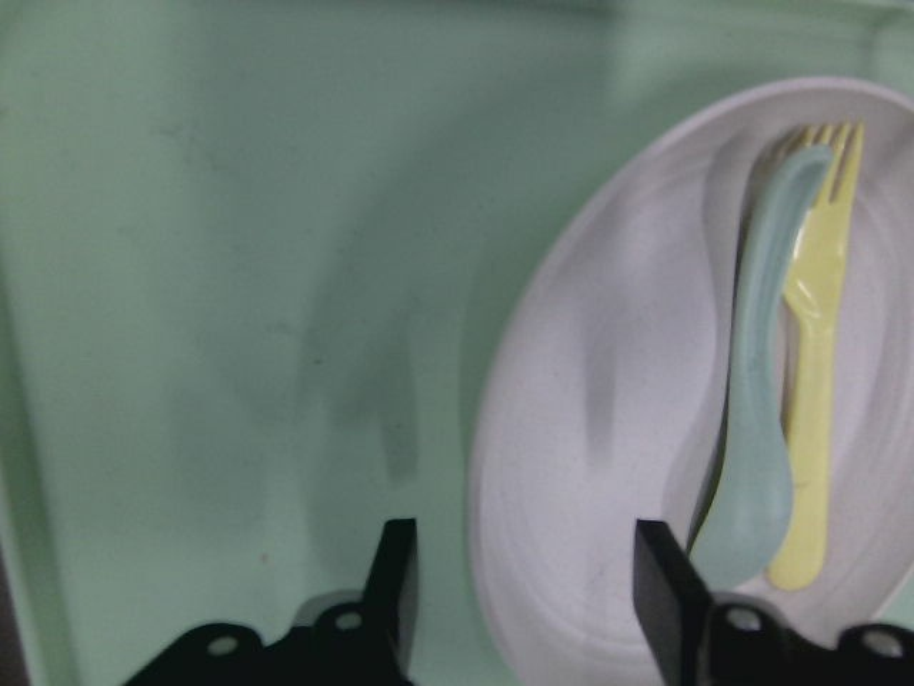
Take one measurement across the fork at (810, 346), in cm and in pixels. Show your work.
Actual size: about 15.3 cm
Opposite edges: (789, 589), (831, 124)
Apparent size = sqrt((831 - 789)^2 + (589 - 124)^2) = 467 px
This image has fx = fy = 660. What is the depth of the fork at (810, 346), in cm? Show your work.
Distance = focal length * actual size / apparent size = 660 * 15.3 / 467 = 21.6 cm
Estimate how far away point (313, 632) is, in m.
0.110
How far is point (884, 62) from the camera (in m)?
0.199
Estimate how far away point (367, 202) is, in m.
0.146
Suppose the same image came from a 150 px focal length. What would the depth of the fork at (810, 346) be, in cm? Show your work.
Distance = focal length * actual size / apparent size = 150 * 15.3 / 467 = 4.9 cm
